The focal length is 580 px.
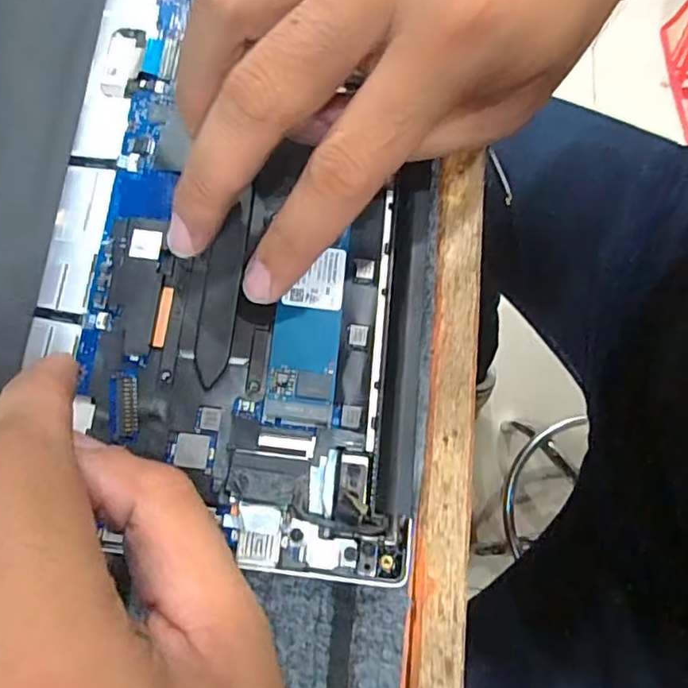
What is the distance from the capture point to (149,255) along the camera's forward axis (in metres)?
0.192

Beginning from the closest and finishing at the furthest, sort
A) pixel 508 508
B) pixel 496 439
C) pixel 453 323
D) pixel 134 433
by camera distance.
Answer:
pixel 134 433 < pixel 453 323 < pixel 508 508 < pixel 496 439

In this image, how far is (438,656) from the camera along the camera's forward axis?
0.189m

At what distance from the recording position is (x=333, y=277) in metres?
0.199

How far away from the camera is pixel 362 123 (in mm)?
153

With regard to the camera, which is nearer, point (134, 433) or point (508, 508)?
point (134, 433)

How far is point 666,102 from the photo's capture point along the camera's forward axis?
1259 millimetres

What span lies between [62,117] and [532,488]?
3.054 feet

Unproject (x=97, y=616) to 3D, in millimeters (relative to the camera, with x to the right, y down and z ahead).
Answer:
(-39, 42, 86)

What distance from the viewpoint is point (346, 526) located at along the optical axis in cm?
17.9

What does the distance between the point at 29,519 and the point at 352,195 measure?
11.1 centimetres

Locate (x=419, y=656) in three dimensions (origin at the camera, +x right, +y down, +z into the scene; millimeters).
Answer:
(23, 101, 189)

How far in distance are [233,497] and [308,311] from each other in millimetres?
65

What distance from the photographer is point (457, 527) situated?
20.0 centimetres

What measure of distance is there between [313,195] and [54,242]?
0.328 ft

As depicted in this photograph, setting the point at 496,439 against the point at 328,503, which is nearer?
the point at 328,503

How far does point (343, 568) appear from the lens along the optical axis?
0.577 feet

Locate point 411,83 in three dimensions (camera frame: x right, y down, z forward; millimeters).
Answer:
(16, -65, 148)

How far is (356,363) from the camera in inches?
7.56

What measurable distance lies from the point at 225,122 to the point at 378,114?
40 millimetres

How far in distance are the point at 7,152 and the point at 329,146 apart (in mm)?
131

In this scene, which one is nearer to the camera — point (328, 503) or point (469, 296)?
point (328, 503)

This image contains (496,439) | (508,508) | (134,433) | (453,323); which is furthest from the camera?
(496,439)
